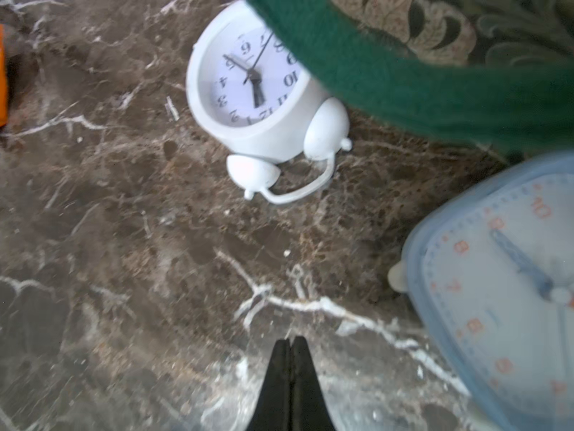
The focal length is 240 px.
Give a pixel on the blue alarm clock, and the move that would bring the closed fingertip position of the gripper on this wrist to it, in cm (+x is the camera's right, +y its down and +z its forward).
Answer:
[536, 283], offset (9.6, -2.5, -0.2)

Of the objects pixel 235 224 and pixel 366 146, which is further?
pixel 235 224

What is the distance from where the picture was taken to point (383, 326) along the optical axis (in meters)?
0.137

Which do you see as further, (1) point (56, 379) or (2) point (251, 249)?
(1) point (56, 379)

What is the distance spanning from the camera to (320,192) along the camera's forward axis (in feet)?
0.522

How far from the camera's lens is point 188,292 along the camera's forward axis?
0.598 feet

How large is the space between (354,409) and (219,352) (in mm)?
92

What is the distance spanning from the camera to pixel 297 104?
13.1 cm

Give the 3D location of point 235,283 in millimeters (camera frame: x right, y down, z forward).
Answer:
(-36, 44, 171)

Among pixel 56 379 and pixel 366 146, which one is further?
pixel 56 379

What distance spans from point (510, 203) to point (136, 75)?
0.299 meters

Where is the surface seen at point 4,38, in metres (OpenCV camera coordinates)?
(-0.383, -0.223, 0.329)

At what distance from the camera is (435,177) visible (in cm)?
13.7

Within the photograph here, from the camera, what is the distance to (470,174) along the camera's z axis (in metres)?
0.131

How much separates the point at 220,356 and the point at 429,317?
135 mm

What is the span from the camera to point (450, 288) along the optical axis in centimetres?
10.0

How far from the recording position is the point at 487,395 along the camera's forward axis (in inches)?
3.48

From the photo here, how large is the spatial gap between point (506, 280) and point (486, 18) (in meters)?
0.132
